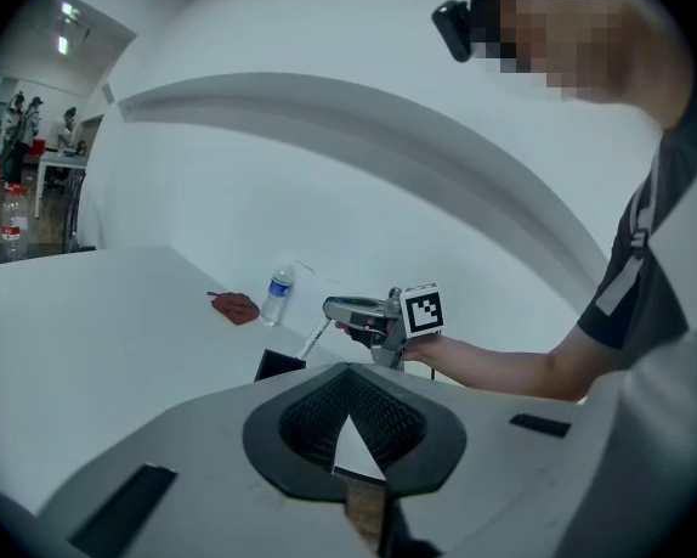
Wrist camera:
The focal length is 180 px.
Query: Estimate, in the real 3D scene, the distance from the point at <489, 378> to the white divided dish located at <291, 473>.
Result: Not in frame
Query: Roughly how much farther back than the point at <459, 310> is the point at <327, 338>?
Result: Around 8.4 cm
Query: Please tell me the depth of the point at <322, 341> as seen from the camera.
Result: Around 59.3 cm
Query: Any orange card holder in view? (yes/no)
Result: No
Query: Distance from camera to the black pen holder: does it exceed 44 cm? (yes/no)
Result: No
